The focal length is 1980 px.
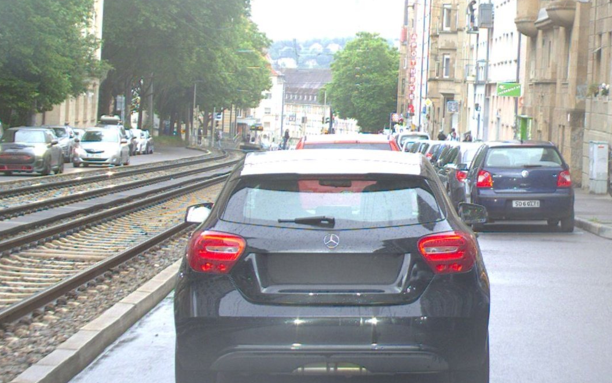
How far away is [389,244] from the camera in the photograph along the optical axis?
34.3 ft

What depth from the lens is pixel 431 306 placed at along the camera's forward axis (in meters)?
10.5

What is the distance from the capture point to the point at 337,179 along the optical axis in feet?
34.7

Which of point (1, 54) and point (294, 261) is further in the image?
point (1, 54)

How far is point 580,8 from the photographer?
60.5 meters

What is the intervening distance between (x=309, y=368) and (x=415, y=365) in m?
0.55

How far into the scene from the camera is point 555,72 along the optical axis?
72010mm

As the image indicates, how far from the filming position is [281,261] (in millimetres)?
10511

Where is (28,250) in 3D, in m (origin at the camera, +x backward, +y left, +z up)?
(-23.39, 3.24, -0.69)

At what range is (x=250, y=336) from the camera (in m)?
10.5

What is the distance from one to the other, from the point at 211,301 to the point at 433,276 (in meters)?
1.18

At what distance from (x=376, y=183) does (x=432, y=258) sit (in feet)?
1.67

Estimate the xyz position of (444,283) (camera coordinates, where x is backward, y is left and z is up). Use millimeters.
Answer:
(-10455, -730, -481)

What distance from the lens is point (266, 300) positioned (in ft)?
34.2

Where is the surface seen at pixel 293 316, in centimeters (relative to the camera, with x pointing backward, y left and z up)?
(-1049, 6, -65)

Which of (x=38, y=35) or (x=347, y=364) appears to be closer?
(x=347, y=364)

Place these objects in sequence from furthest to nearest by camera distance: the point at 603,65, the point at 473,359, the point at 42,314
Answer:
the point at 603,65 → the point at 42,314 → the point at 473,359

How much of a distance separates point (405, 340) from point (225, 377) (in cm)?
96

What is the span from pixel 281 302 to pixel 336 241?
429 millimetres

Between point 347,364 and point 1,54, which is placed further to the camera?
point 1,54

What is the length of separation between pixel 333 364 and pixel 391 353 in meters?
0.33

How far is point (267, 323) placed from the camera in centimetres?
1045

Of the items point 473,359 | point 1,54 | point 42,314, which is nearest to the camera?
point 473,359
